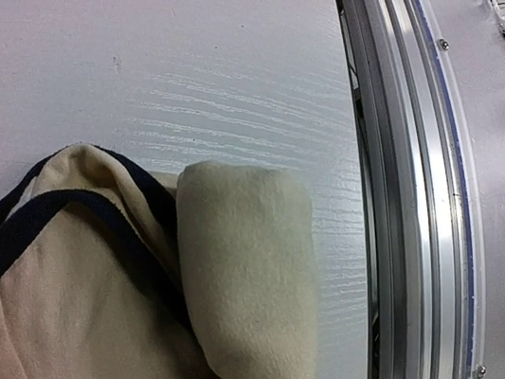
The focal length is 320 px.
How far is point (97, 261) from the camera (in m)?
0.075
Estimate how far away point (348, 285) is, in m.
0.134
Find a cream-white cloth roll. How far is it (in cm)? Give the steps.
Pixel: (248, 274)
Edges: (188, 304), (318, 293)
Size in the image = sqrt((318 - 188)^2 + (304 - 293)^2) = 130 px
Physical size: about 3.1 cm
Distance = focal length * physical size / size in the image = 320 * 3.1 / 130 = 7.6 cm
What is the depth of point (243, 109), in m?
0.114
